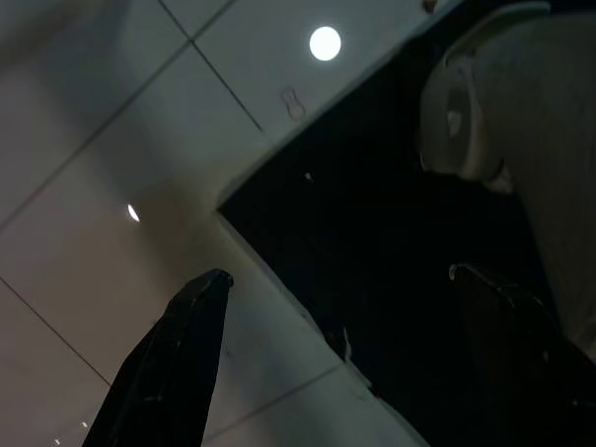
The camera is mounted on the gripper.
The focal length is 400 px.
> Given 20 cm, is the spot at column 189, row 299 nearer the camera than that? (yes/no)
Yes
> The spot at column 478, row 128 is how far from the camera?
About 20.5 cm
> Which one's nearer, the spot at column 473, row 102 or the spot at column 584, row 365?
The spot at column 584, row 365
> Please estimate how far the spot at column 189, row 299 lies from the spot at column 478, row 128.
About 17.7 cm
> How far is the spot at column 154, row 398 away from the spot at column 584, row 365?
About 7.4 cm
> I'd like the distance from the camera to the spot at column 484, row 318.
About 9.4 cm
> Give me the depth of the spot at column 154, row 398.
About 6.9 cm
